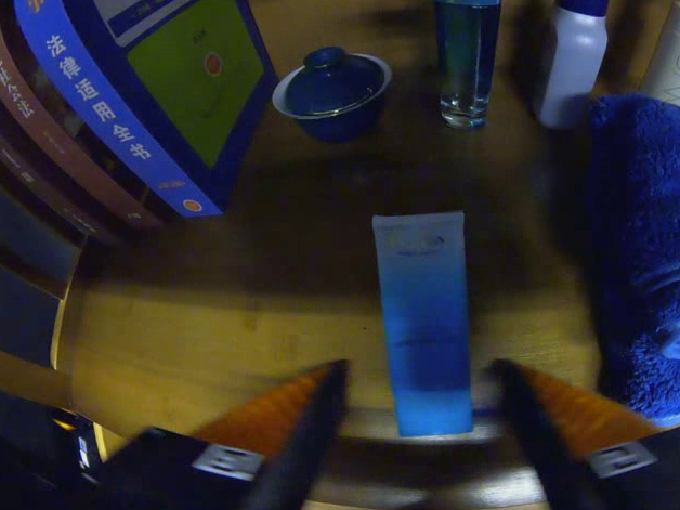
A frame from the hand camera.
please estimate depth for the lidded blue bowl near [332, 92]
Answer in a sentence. The distance from the camera to the lidded blue bowl near [332, 92] is 18.8 cm.
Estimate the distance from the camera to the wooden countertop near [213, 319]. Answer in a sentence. From where the picture was taken, the wooden countertop near [213, 319] is about 19.9 cm away.
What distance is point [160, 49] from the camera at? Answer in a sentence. Seen from the camera, point [160, 49] lies at a depth of 14.9 cm.
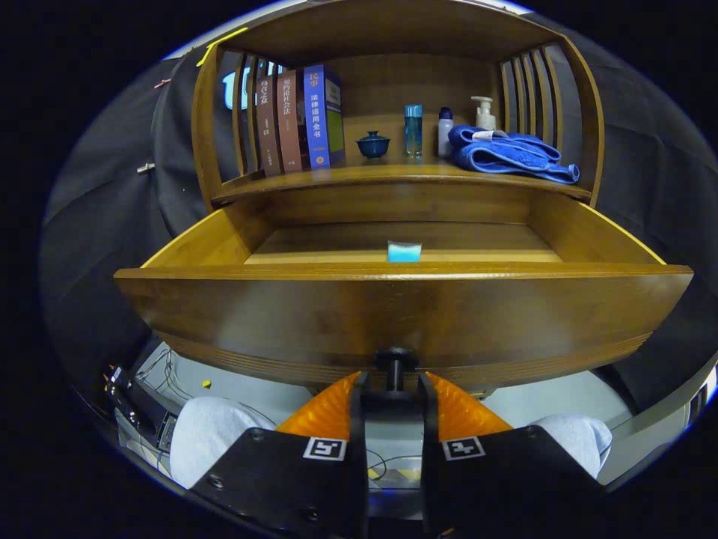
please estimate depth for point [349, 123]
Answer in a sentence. The distance from the camera to point [349, 123] is 50.6 cm.
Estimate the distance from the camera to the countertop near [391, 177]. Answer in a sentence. From where the picture was taken, the countertop near [391, 177] is about 26.0 cm away.
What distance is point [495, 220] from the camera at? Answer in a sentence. Seen from the camera, point [495, 220] lies at a depth of 38.2 cm.
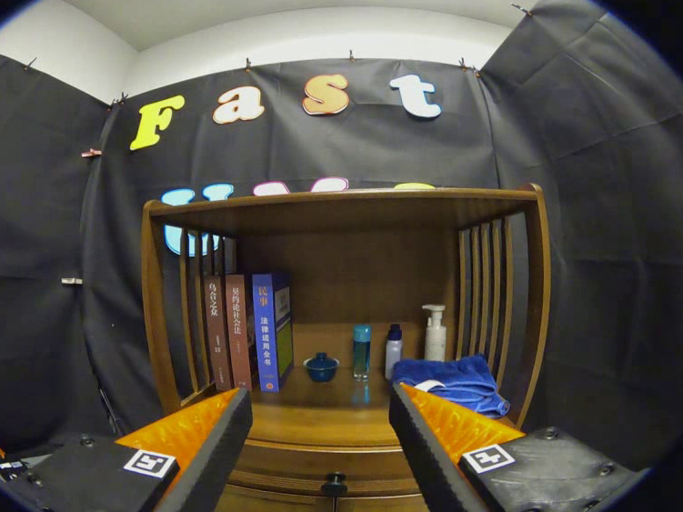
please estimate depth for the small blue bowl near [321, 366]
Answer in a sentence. The distance from the camera to the small blue bowl near [321, 366] is 56.7 cm.
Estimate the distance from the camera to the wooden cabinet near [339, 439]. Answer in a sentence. From where the picture was taken, the wooden cabinet near [339, 439] is about 35.5 cm away.
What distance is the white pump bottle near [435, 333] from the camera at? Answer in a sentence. Seen from the camera, the white pump bottle near [435, 333] lies at a depth of 57.6 cm.
